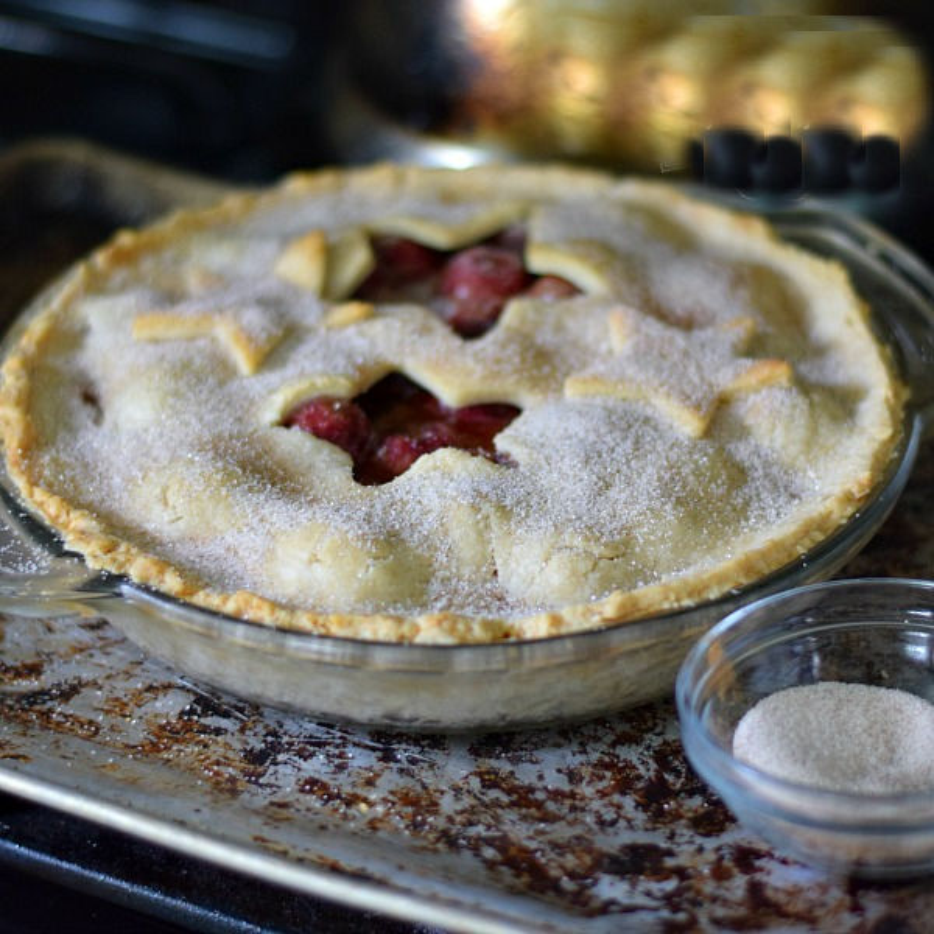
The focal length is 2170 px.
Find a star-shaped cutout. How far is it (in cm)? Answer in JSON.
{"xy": [677, 368], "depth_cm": 60.8}
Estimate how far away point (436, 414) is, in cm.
61.3
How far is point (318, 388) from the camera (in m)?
0.60
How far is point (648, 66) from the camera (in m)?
0.77
